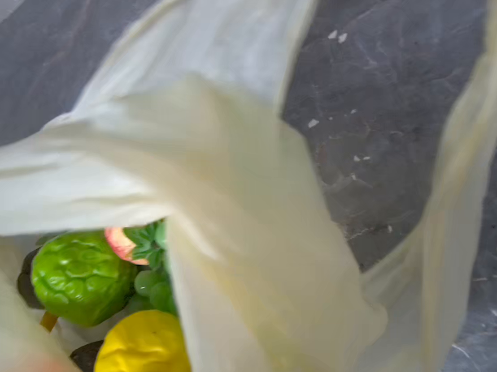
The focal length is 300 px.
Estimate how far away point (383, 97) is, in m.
0.17
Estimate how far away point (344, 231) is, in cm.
17.9
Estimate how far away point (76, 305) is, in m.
0.19
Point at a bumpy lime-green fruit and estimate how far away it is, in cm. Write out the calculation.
Location: (81, 279)
Endpoints: (47, 310), (111, 250)
Apparent size = √((111 - 47)² + (310 - 250)²) = 88 px
True size ≈ 5.3 cm
Depth = focal length · true size / apparent size = 300 · 5.3 / 88 = 18.1 cm
